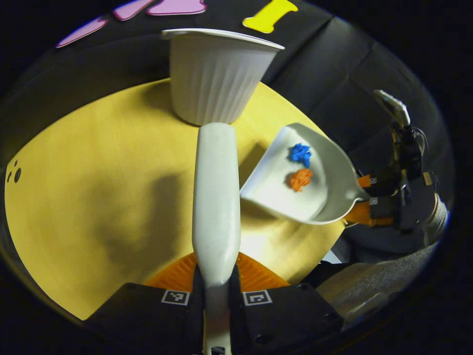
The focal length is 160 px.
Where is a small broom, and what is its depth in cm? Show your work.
Position in the image: (216, 197)
Endpoints: (192, 238), (240, 239)
Span in the image = √((240 - 192)² + (239 - 238)²) = 48 px
Physical span ≈ 3.2 cm
Depth = focal length × physical span / span in the image = 160 × 3.2 / 48 = 10.7 cm
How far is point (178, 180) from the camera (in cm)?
23.8
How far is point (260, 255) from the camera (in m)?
0.214
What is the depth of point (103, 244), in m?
0.177
